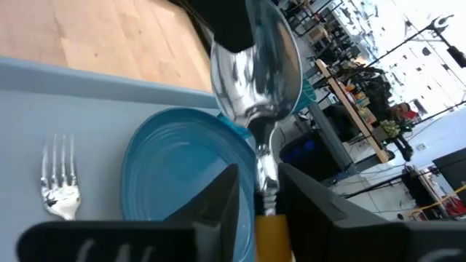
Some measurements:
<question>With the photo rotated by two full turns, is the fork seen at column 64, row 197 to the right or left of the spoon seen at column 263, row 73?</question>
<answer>left</answer>
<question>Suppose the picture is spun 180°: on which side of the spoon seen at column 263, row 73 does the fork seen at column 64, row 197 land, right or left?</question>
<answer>right</answer>
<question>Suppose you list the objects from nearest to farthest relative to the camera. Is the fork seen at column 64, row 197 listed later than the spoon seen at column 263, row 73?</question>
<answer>yes</answer>
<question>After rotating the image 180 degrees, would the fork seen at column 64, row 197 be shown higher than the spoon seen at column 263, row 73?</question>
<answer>yes</answer>
